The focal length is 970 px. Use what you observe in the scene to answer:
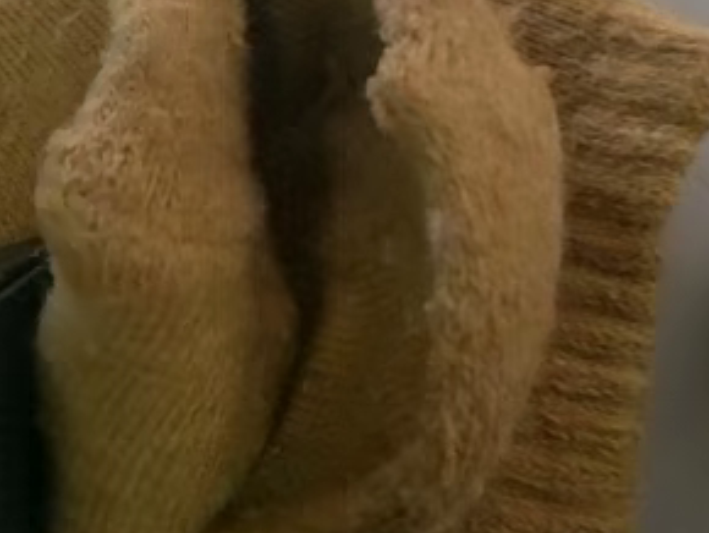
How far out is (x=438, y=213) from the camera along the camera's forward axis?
67mm

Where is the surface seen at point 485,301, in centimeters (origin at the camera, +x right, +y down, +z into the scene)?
(0.9, 0.2, 6.7)

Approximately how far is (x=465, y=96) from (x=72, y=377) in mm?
36

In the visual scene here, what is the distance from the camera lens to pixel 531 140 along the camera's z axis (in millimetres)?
75

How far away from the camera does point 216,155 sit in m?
0.075

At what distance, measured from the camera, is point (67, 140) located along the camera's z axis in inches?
2.76

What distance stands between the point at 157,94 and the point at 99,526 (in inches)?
1.36

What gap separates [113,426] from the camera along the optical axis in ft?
0.244

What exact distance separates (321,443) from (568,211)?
0.032m

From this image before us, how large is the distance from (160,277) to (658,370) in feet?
0.190

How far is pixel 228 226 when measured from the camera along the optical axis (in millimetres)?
75

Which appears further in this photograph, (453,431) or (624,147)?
(624,147)

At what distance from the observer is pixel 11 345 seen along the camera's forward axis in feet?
0.254

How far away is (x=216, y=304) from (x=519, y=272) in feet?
0.074

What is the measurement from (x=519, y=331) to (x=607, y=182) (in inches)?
1.14

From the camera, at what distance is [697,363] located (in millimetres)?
103

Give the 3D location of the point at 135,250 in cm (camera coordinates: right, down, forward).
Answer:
(-1.6, -0.1, 6.9)

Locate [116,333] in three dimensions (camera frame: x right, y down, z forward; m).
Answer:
(-0.017, 0.005, 0.071)

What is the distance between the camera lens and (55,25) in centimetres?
9.5

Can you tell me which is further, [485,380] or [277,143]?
[277,143]
